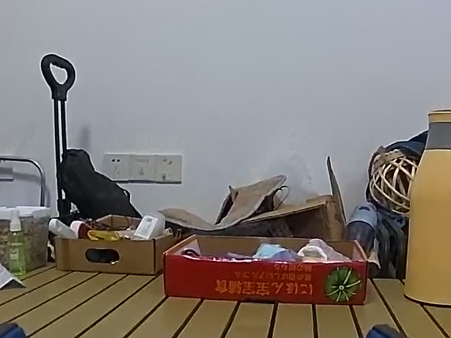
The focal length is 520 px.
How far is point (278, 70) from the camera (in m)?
1.54
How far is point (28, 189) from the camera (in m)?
1.71
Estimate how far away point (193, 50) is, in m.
1.58
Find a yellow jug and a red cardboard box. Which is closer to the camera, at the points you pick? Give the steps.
Yellow jug: at (449, 202), depth ≈ 73.6 cm
Red cardboard box: at (190, 274), depth ≈ 83.4 cm
Depths: 73.6 < 83.4
Closer to the camera: yellow jug
